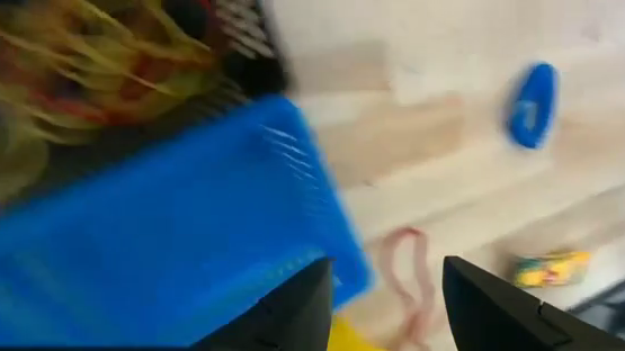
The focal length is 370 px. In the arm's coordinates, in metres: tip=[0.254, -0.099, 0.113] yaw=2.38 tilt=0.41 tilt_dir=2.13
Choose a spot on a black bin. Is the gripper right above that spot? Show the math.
Black bin: pixel (97, 56)
Spot straight below the gripper: (322, 188)
Error right in the image ≈ -0.084 m
Error up in the image ≈ 0.056 m
Image right, in the arm's axes = (cos(yaw), sin(yaw)) = (cos(2.38), sin(2.38)) = (-0.724, 0.690)
Image up, in the arm's axes = (-sin(yaw), cos(yaw)) = (-0.690, -0.724)
Move = error right × image right + error up × image up = -0.084 × (-0.724, 0.690) + 0.056 × (-0.690, -0.724) = (0.022, -0.099) m
Target = tip + move = (0.254, -0.099) + (0.022, -0.099) = (0.276, -0.198) m
Distance to move = √(0.022² + (-0.099)²) = 0.101 m
Lined up (within 0.02 m)? 0.101 ≥ 0.02, so no
